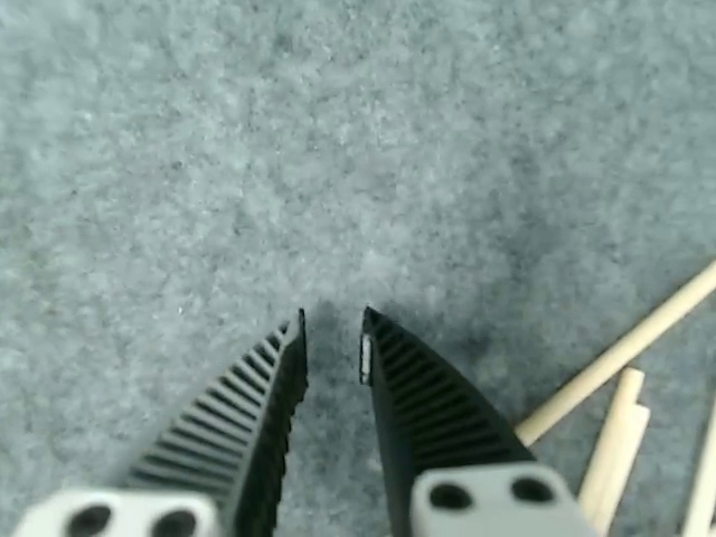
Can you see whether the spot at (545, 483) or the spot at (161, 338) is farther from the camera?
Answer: spot at (161, 338)
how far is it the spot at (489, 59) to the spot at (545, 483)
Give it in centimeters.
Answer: 11.2
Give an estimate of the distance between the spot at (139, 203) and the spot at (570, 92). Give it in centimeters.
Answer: 12.2
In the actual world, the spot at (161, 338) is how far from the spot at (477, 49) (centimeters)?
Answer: 11.6
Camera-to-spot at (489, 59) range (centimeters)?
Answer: 14.1
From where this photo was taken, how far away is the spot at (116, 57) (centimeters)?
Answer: 12.9
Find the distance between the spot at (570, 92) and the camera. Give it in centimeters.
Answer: 14.5
